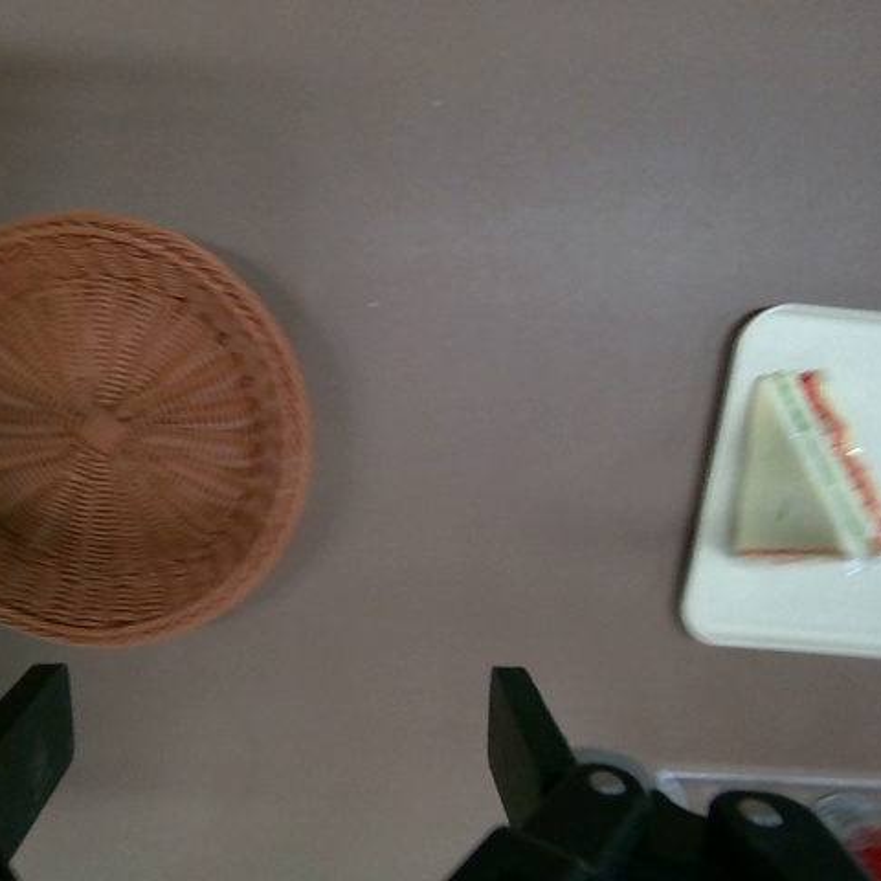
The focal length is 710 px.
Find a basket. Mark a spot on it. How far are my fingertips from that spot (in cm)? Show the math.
Where the fingertips would meet: pixel (286, 678), depth ~ 16.3 cm
Basket: pixel (87, 413), depth ~ 51.0 cm
Forward = object depth - fingertip depth = 51.0 - 16.3 = 34.7 cm
Right of the fingertips ~ -16.9 cm
Down from the fingertips ~ -7.8 cm
Distance = sqrt(forward**2 + right**2 + down**2) = sqrt(34.7**2 + (-16.9)**2 + (-7.8)**2) = 39.4 cm
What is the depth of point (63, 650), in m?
0.562
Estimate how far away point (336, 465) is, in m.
0.536
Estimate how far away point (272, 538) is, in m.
0.489
